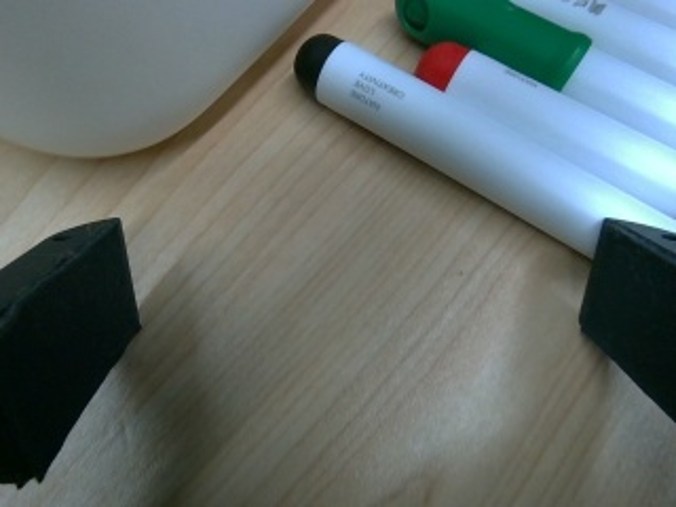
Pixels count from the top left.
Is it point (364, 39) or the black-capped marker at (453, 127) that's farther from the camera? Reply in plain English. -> Point (364, 39) lies farther out.
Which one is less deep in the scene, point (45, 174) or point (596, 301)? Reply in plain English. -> Looks like point (596, 301).
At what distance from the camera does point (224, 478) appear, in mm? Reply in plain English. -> Roughly 84 mm.
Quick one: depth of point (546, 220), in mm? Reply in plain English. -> Its depth is about 98 mm.
